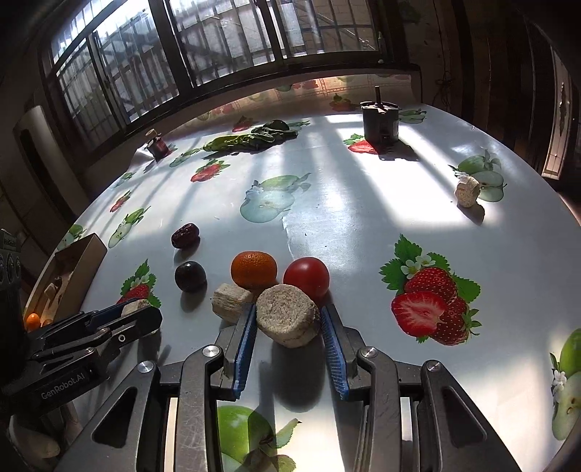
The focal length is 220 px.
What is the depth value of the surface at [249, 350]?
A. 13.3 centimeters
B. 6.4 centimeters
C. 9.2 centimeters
C. 9.2 centimeters

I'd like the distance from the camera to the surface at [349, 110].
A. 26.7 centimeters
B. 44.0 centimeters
B. 44.0 centimeters

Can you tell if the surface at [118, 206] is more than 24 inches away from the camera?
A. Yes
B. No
B. No

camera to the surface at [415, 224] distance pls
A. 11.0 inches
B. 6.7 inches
B. 6.7 inches

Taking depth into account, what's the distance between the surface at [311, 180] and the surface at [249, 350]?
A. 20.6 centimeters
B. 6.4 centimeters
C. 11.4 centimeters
A. 20.6 centimeters

